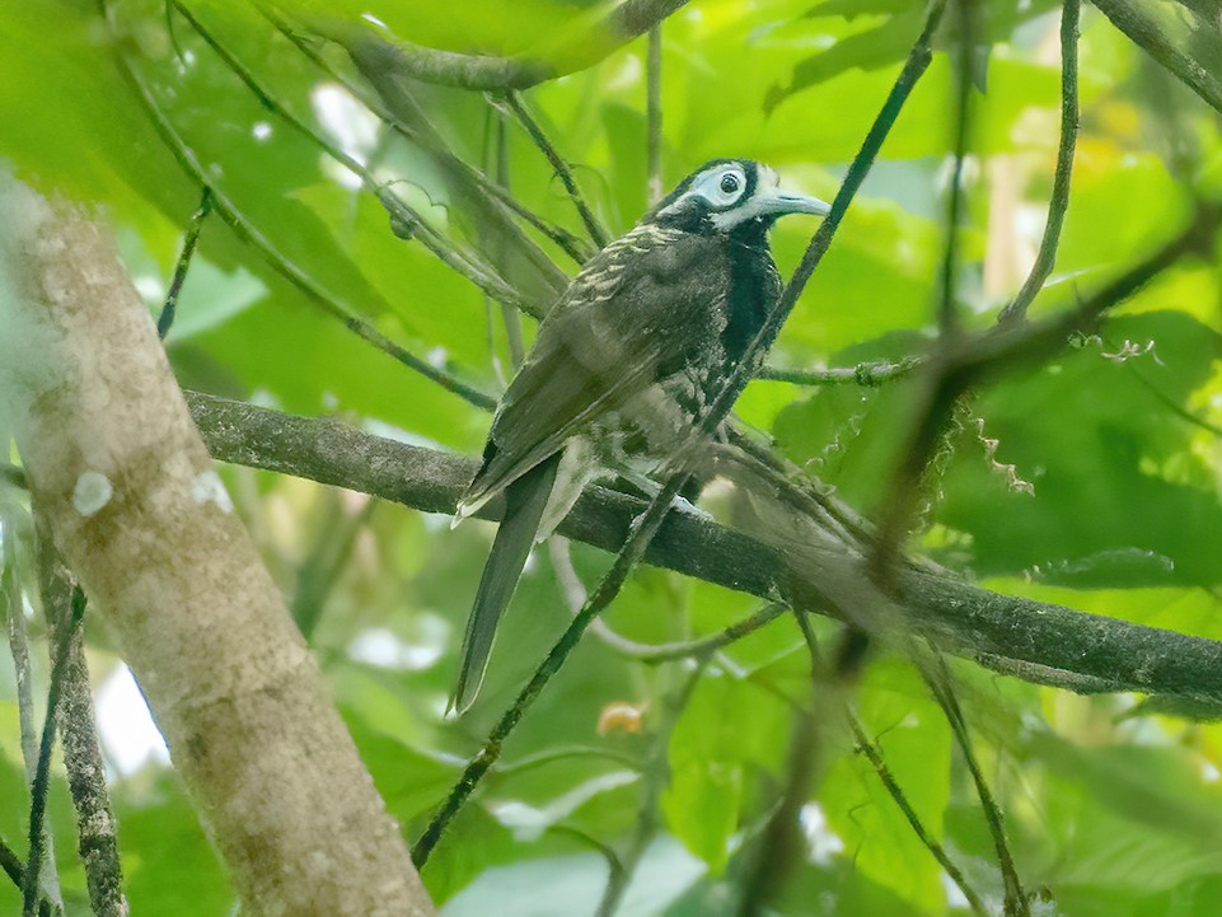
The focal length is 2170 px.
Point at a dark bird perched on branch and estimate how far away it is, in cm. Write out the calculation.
Pixel: (626, 370)
Edge pixels: (452, 705), (763, 169)
Size in pixels = sqrt((763 - 452)^2 + (705 - 169)^2) = 620 px
Physical size: about 25.1 cm
Depth = focal length * physical size / size in pixels = 2170 * 25.1 / 620 = 87.8 cm
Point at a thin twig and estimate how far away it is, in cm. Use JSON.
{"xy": [707, 427], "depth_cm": 65.7}
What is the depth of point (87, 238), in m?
0.61
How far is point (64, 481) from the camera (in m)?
0.59
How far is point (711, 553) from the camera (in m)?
0.77
